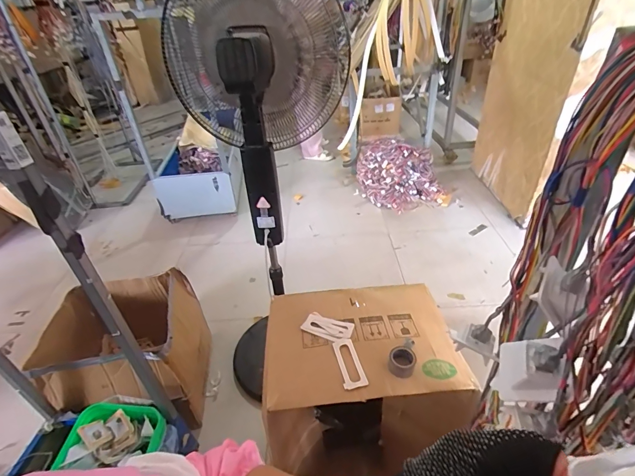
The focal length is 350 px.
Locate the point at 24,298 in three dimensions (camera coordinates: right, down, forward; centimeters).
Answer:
(-145.8, 30.3, 176.3)

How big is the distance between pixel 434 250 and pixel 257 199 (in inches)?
45.64

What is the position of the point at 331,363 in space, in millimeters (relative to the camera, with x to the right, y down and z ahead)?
(27, 242, 679)

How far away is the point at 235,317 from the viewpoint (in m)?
1.584

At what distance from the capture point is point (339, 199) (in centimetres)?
226.7

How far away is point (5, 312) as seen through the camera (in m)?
1.743

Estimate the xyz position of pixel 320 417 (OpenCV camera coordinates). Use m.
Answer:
(0.009, 0.472, 0.931)

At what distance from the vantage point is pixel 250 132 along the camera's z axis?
0.853 meters

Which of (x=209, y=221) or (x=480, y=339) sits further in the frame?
(x=209, y=221)

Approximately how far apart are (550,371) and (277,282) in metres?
0.892

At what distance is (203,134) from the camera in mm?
2358

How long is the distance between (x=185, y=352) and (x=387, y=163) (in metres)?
1.615

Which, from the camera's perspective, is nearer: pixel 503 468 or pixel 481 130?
pixel 503 468

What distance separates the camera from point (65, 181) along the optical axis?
2065mm

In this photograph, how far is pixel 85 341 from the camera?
119.9 centimetres

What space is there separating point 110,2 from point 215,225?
1.411m

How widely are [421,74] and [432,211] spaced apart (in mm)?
871

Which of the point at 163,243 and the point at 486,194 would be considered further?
the point at 486,194

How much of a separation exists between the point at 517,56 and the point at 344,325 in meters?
1.946

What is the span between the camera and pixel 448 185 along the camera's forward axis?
89.71 inches

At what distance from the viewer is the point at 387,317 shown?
775 mm

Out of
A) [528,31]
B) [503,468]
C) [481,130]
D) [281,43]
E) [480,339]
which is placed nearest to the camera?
[503,468]

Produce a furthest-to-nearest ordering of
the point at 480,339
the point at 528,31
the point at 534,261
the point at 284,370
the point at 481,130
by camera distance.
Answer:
the point at 481,130 → the point at 528,31 → the point at 284,370 → the point at 480,339 → the point at 534,261
